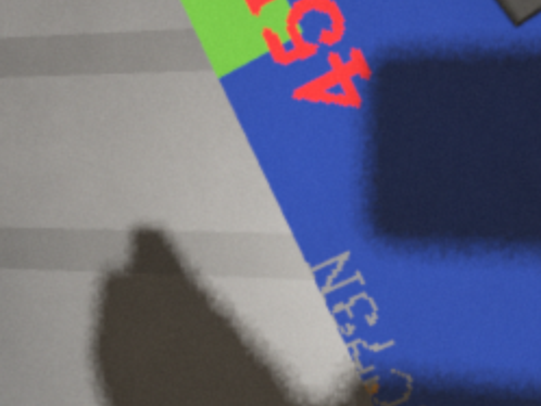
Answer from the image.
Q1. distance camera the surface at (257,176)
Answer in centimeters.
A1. 19.6 centimeters

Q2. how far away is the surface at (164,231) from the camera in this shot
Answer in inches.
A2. 7.9 inches

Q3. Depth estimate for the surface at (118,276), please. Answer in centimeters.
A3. 20.3 centimeters

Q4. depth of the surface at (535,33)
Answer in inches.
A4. 7.1 inches

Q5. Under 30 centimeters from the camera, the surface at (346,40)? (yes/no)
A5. yes

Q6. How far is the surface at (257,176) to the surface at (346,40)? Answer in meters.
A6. 0.035 meters

